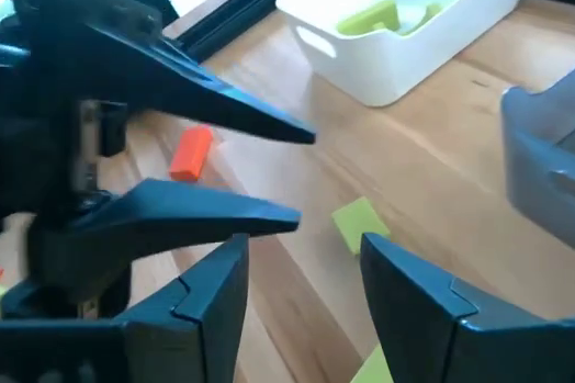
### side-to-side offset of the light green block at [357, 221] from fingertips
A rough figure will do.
right 5 cm

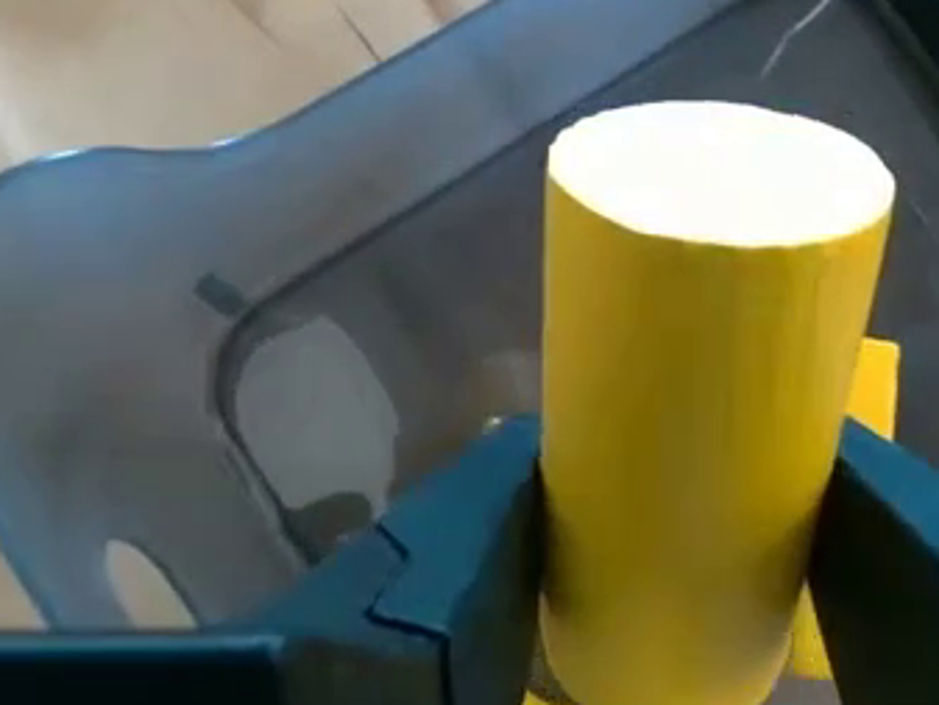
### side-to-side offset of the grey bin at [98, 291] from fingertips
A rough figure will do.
left 8 cm

